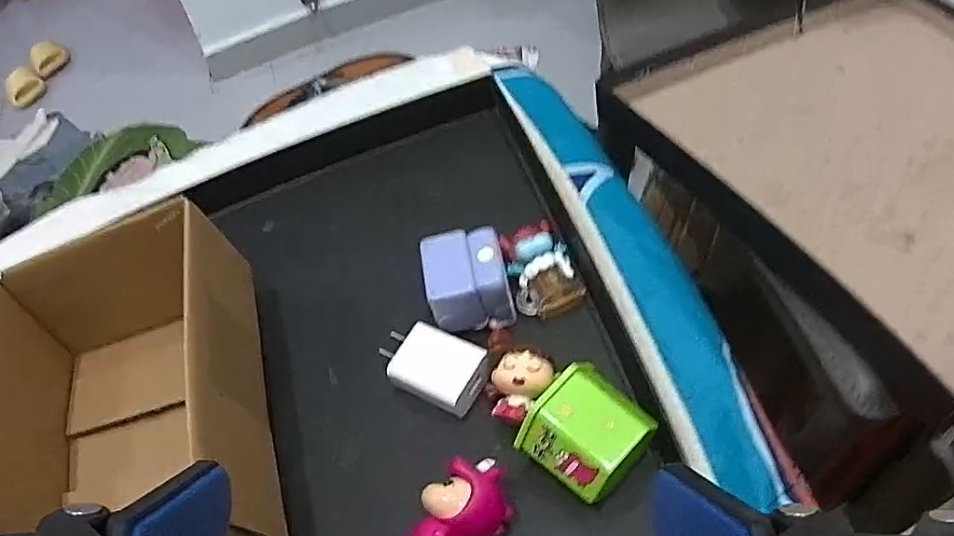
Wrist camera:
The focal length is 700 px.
* **measured distance the green cube at (584, 433) to the blue strip at (635, 284) (inches):** 4.8
* **viewer distance to the black tray (inches):** 18.6
* **depth reading for the brown-topped black case (inches):** 17.4
* **closer one (the pink dinosaur toy, the white charger):** pink dinosaur toy
* **greater camera distance (the purple block, the green cube):** purple block
* **camera depth of the empty cardboard box (inches):** 17.2
* **the white charger width, estimated (inches):** 2.1
